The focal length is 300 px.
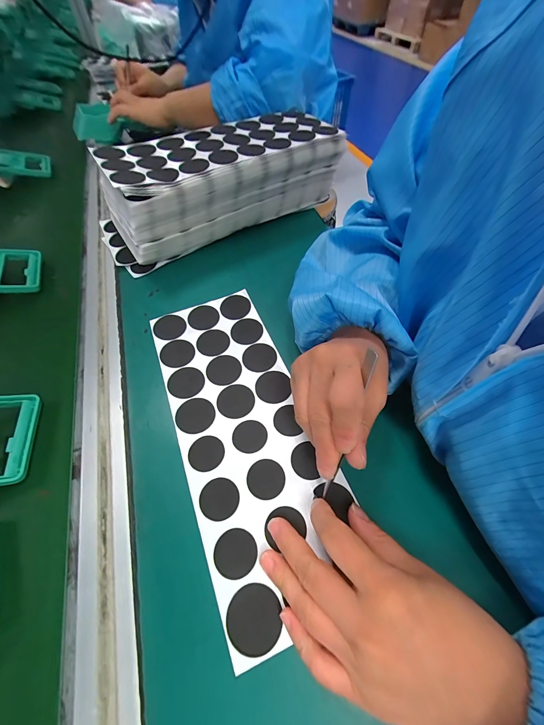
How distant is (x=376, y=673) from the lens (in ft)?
0.467

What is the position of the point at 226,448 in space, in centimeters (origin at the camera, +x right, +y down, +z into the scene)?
(-3.7, 7.1, 24.5)

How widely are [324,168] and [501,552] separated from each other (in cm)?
46.1

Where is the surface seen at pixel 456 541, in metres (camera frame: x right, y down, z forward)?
(0.126, 0.122, 0.202)

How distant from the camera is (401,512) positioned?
0.221m

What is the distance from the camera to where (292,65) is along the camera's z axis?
454 mm

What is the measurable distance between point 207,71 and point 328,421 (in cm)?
76.4

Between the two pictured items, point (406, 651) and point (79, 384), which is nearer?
point (406, 651)

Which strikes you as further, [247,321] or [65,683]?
[247,321]

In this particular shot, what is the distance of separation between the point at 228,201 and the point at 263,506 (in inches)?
13.51

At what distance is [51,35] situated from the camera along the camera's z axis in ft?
2.842

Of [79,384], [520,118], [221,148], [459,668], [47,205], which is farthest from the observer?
[47,205]

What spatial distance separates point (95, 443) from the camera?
9.97 inches

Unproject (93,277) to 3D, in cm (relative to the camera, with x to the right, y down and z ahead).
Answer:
(-23.0, -10.9, 38.0)

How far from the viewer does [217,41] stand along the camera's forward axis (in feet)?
1.921

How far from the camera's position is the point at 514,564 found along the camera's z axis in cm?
17.5

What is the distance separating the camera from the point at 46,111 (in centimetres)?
71.7

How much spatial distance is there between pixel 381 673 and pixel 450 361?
0.543 ft

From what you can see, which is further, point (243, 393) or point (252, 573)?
point (243, 393)

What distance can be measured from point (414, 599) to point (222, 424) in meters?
0.172

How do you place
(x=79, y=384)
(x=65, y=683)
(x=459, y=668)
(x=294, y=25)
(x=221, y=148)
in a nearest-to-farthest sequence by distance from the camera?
(x=459, y=668) < (x=65, y=683) < (x=79, y=384) < (x=221, y=148) < (x=294, y=25)

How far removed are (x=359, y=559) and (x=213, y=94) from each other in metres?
0.662

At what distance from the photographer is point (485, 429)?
6.56 inches
